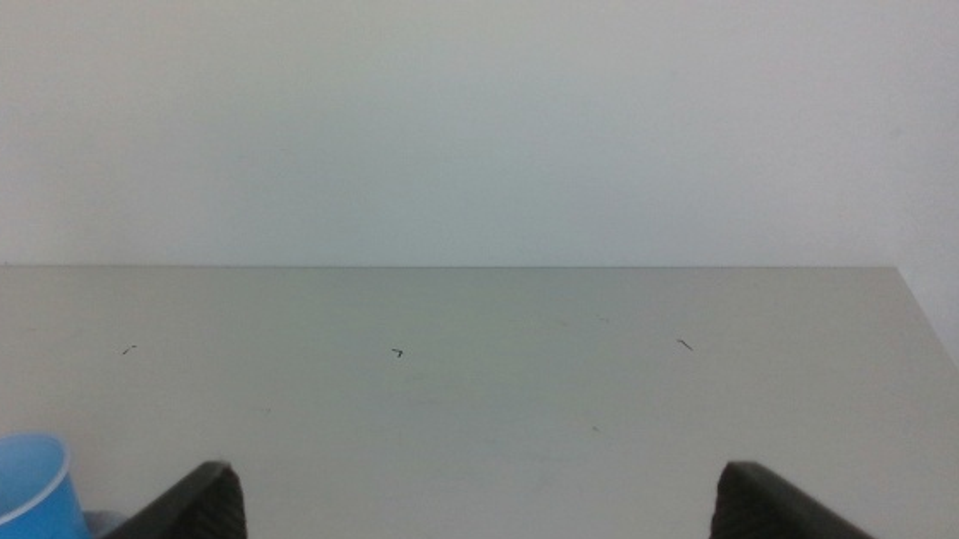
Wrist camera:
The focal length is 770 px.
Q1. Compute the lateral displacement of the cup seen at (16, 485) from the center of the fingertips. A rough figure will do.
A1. Left by 229 mm

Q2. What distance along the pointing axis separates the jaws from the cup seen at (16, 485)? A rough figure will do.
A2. 247 mm

